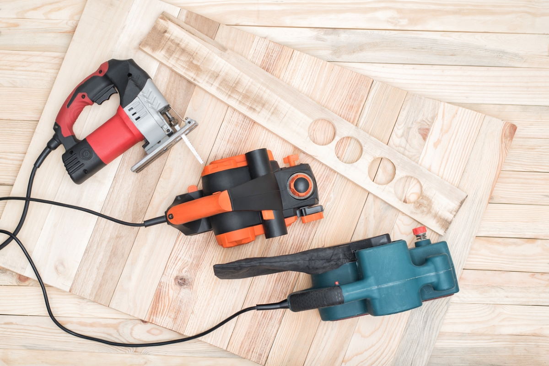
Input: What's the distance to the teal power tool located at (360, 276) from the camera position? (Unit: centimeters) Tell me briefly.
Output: It's about 73.9 centimeters away.
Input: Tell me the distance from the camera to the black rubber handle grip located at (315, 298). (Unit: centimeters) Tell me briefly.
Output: Depth: 70.6 centimeters.
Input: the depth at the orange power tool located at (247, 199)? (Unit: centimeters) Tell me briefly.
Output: Somewhere near 72.6 centimeters.
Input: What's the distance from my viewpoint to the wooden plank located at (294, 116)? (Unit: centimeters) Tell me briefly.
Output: About 82.0 centimeters.
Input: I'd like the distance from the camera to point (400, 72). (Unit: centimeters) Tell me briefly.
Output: Roughly 88.6 centimeters from the viewpoint.
